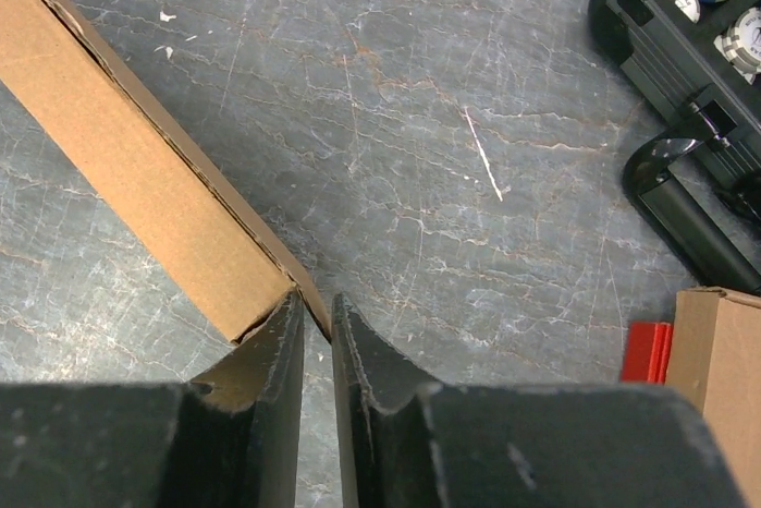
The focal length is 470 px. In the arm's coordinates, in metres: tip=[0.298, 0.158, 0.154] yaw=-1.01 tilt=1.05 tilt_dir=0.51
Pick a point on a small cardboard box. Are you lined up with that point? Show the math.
Small cardboard box: pixel (726, 366)
Going straight down, the gripper lands at: (300, 311)
Error right in the picture ≈ 0.231 m
Error up in the picture ≈ -0.031 m
Picture right, in the arm's axes = (cos(yaw), sin(yaw)) = (cos(-1.01), sin(-1.01)) = (0.532, -0.847)
Picture up, in the arm's axes = (-sin(yaw), cos(yaw)) = (0.847, 0.532)
Move = error right * picture right + error up * picture up = 0.231 * (0.532, -0.847) + (-0.031) * (0.847, 0.532) = (0.097, -0.212) m
Goal = tip + move = (0.298, 0.158) + (0.097, -0.212) = (0.395, -0.054) m
Length of the move = sqrt(0.097^2 + (-0.212)^2) = 0.233 m
Lined up (within 0.02 m)? 0.233 >= 0.02, so no
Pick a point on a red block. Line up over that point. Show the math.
Red block: pixel (649, 334)
Going straight down, the gripper lands at: (300, 311)
Error right in the picture ≈ 0.213 m
Error up in the picture ≈ -0.014 m
Picture right, in the arm's axes = (cos(yaw), sin(yaw)) = (cos(-1.01), sin(-1.01)) = (0.532, -0.847)
Picture up, in the arm's axes = (-sin(yaw), cos(yaw)) = (0.847, 0.532)
Move = error right * picture right + error up * picture up = 0.213 * (0.532, -0.847) + (-0.014) * (0.847, 0.532) = (0.101, -0.188) m
Goal = tip + move = (0.298, 0.158) + (0.101, -0.188) = (0.399, -0.030) m
Length of the move = sqrt(0.101^2 + (-0.188)^2) = 0.213 m
Lined up before moving (within 0.02 m)? 0.213 >= 0.02, so no
